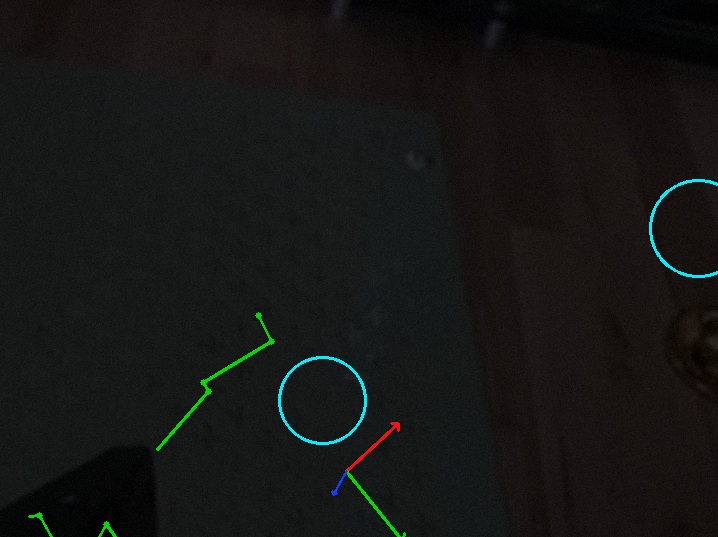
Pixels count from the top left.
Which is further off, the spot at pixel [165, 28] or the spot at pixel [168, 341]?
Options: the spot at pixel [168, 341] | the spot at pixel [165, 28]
the spot at pixel [165, 28]
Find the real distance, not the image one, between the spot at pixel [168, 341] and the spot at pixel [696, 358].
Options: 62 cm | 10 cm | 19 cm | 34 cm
34 cm
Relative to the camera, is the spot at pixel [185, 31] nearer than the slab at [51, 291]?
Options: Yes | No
No
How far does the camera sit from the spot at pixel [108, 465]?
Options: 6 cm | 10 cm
10 cm
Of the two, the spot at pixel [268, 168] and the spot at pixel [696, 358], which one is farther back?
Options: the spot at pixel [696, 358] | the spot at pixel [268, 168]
the spot at pixel [696, 358]
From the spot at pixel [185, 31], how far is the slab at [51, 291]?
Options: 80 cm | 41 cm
41 cm
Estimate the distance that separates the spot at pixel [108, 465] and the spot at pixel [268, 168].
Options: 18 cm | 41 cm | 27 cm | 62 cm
27 cm
